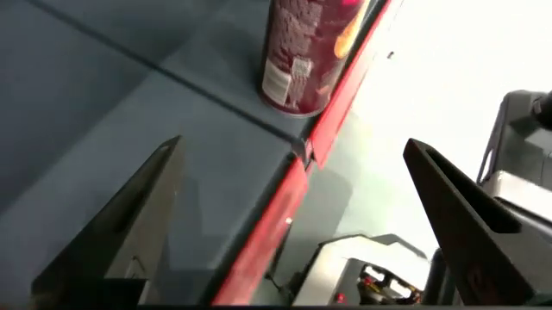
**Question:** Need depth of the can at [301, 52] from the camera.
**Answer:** Maybe 183 mm.

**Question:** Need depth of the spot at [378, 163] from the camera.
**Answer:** Maybe 1368 mm.

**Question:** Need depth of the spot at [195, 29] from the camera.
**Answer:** Maybe 278 mm.

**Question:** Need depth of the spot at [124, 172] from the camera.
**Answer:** Maybe 203 mm.

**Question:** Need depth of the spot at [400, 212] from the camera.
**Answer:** Maybe 1263 mm.

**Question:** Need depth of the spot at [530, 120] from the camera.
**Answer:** Maybe 471 mm.

